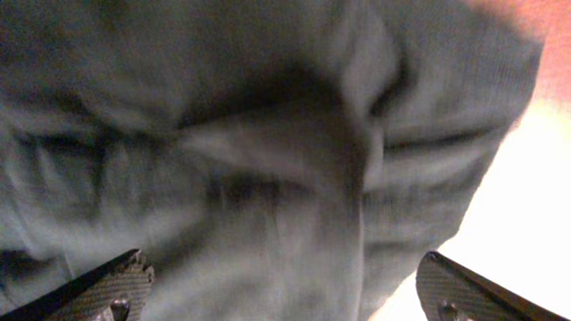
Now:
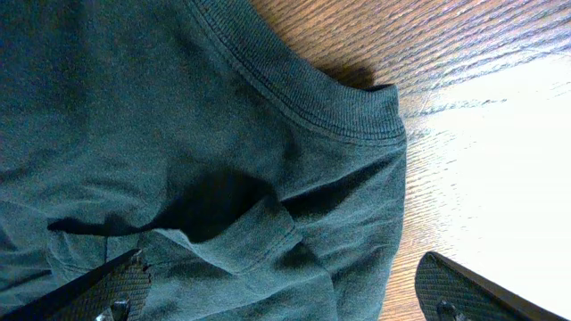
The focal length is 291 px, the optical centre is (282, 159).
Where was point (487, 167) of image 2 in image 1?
[493, 196]
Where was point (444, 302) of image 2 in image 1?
on the gripper
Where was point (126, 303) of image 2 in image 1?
on the gripper
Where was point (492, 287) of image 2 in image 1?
on the gripper
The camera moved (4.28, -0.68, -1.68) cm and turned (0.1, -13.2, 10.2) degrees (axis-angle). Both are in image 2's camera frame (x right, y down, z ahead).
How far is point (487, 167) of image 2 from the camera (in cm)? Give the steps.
Match in image 1: (493, 196)
Lens distortion: small
With the camera's turn undone = (493, 196) rotated by (-0.1, 13.2, -10.2) degrees = (623, 151)
Shift in x = 623 - 487 = 136 px
Pixels from centre = 623 - 282 = 341 px
Depth = (focal length × move right - pixels from centre × move ahead) / shift = (291 × 4.28 - 341 × (-1.68)) / 136 = (1245.48 - (-572.88)) / 136 = 1818.36 / 136 = 13.4 cm
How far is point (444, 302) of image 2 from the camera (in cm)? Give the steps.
Match in image 1: it moves with the camera, so can't triangulate
Depth by eye ≈ 8.1 cm
